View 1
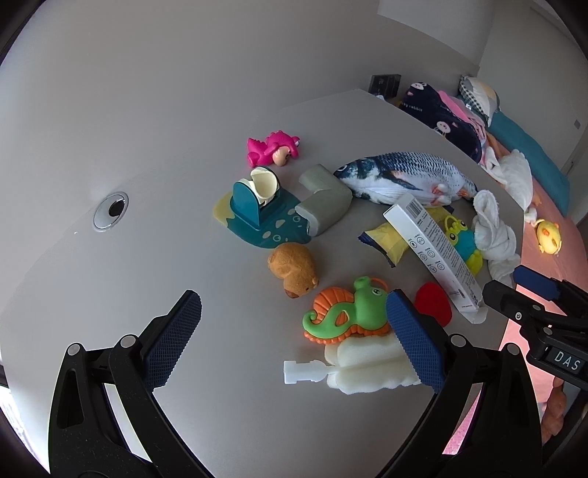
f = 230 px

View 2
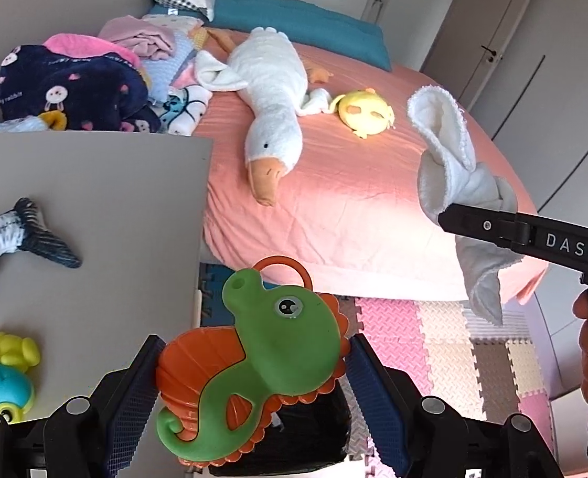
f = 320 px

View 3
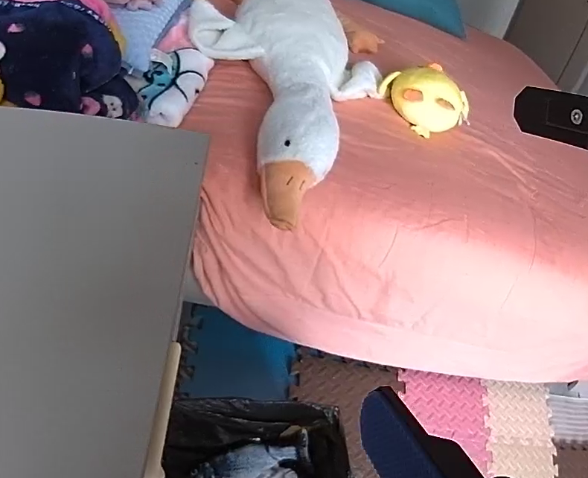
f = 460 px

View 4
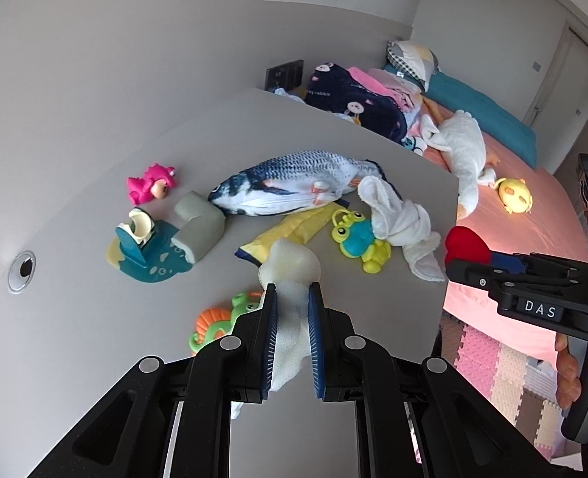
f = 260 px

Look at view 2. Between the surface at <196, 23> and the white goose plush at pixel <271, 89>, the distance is 79.2 cm.
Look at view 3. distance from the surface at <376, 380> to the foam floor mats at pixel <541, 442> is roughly 60.0 cm
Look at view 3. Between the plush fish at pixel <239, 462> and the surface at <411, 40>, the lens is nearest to the plush fish at pixel <239, 462>.
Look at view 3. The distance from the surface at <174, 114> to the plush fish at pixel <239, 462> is 66.3 cm.
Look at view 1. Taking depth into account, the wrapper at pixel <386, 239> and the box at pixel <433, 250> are 4.8 cm apart.
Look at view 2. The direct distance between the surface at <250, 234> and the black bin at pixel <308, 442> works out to 60.0 cm.
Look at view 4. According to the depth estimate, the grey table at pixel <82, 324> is 19.2 cm from the camera.
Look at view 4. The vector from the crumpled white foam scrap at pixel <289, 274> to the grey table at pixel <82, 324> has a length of 23.8 cm.
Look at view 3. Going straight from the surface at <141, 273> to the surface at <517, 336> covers 103.0 cm.
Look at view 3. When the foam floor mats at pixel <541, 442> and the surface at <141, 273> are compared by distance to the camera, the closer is the surface at <141, 273>.
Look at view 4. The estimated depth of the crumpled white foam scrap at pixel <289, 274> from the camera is 11.9 cm.
